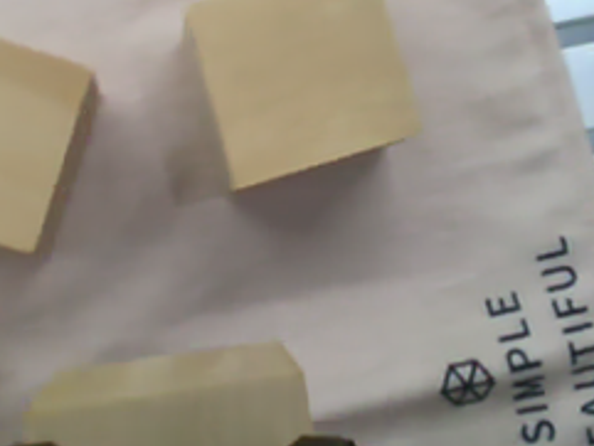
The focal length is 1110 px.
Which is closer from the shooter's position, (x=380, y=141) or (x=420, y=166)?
(x=380, y=141)

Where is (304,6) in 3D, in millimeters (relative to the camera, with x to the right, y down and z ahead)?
(2, -66, 337)

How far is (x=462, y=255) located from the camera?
39.8 centimetres

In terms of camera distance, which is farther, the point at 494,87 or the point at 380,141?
the point at 494,87

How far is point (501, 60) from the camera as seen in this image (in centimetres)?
39.8

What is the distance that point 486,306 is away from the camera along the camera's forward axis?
1.305 feet

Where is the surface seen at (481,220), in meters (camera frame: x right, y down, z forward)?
(0.064, -0.001, 0.399)

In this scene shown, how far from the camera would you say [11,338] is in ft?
1.252

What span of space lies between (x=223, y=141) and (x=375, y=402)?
115 millimetres

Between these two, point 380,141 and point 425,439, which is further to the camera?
point 425,439

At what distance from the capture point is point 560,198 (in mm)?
399

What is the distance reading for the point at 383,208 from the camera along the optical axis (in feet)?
1.300

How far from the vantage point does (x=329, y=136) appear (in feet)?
1.106

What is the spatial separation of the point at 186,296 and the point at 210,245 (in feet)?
0.065

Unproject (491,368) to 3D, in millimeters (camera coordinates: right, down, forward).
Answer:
(66, 49, 394)

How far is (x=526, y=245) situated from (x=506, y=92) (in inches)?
2.12

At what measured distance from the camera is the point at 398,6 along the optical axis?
0.396 metres

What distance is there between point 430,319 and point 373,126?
3.43 inches

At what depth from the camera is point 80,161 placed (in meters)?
0.376

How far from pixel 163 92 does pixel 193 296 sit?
0.238 feet

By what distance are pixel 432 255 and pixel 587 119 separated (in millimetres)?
75
